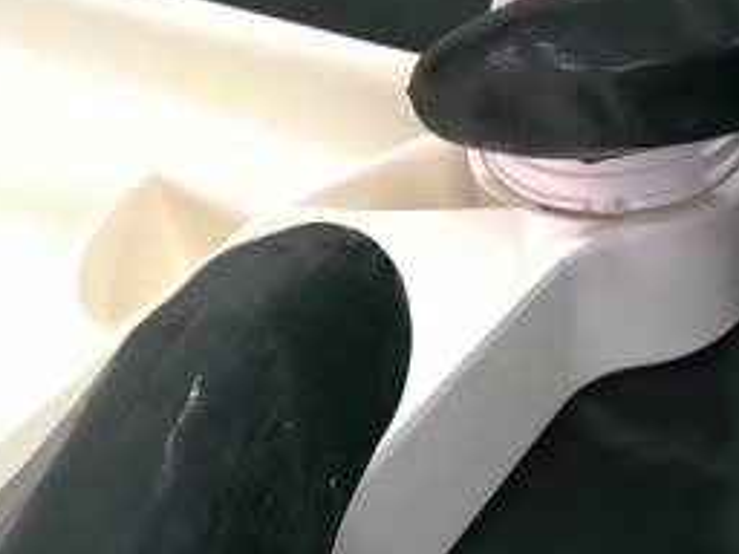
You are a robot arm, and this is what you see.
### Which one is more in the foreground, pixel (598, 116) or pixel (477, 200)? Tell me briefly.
Pixel (598, 116).

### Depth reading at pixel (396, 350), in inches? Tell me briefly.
That's 3.9 in.

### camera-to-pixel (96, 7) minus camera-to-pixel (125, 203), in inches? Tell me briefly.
1.4 in more distance.

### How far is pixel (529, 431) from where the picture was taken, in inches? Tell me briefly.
Roughly 7.2 in.

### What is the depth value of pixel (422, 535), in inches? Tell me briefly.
About 6.6 in from the camera.

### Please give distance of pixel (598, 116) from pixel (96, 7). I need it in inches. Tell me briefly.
Roughly 5.4 in.

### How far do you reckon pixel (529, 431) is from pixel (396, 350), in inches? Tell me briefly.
Looks like 3.5 in.

